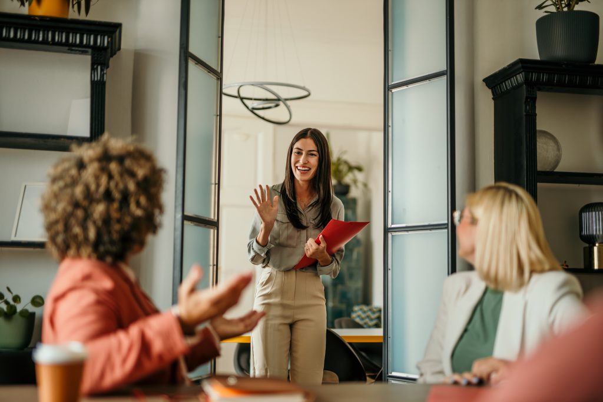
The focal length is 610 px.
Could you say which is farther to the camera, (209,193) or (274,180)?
(274,180)

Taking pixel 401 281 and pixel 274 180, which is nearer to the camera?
pixel 401 281

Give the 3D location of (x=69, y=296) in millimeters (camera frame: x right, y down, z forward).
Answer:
(-429, 178, 1131)

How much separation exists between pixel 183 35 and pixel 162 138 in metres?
0.50

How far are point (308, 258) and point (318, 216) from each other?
0.26 m

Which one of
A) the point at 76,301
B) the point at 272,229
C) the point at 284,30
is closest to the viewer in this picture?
the point at 76,301

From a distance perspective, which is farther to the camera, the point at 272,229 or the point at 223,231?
the point at 223,231

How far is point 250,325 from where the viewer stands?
1.43m

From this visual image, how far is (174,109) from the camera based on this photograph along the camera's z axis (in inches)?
117

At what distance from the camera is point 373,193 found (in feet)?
22.2

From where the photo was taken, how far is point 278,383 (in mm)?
1171

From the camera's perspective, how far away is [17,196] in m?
2.88

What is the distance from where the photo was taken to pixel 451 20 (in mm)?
2996

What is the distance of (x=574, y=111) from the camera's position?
3.37 m

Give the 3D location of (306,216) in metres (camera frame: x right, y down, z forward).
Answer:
(0.02, 0.07, 2.88)

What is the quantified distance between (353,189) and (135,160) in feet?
18.7

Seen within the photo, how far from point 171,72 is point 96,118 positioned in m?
0.46

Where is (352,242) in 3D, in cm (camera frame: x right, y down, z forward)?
(54, 44, 643)

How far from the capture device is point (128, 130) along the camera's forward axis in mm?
3023

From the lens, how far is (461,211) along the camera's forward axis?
1.71 meters

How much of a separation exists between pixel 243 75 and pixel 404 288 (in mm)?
3486

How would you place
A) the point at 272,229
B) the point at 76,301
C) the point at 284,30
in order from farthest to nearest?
1. the point at 284,30
2. the point at 272,229
3. the point at 76,301

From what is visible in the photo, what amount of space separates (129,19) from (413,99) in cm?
151
